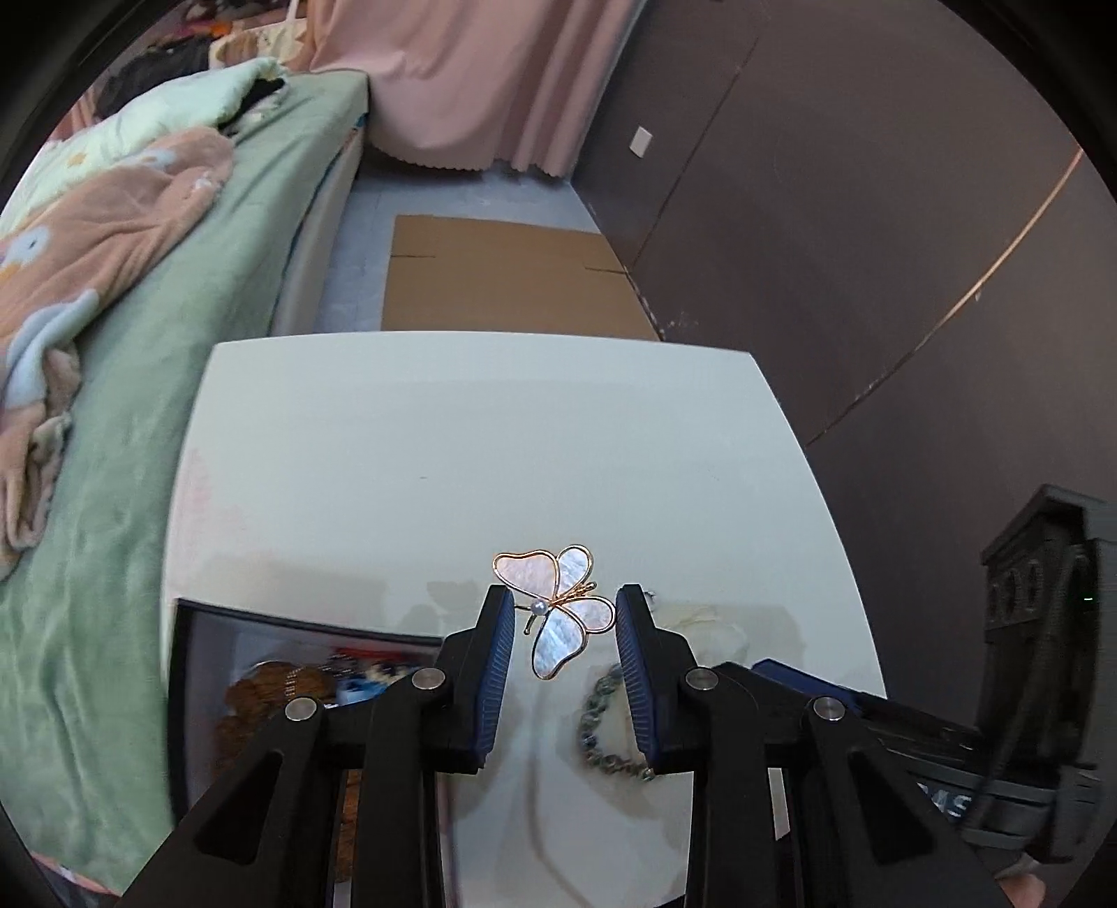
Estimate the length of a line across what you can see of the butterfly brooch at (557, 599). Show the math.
Physical size ≈ 3.6 cm
Edges: (538, 550), (579, 654)
Size in pixels = √((579 − 538)² + (654 − 550)²) = 112 px
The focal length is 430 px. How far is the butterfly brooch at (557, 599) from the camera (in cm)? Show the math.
Distance = focal length × physical size / size in pixels = 430 × 3.6 / 112 = 13.8 cm
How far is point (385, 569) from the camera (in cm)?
18.6
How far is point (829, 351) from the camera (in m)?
0.586
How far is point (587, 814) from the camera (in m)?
0.155
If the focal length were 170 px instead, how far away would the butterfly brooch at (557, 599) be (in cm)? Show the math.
Distance = focal length × physical size / size in pixels = 170 × 3.6 / 112 = 5.5 cm
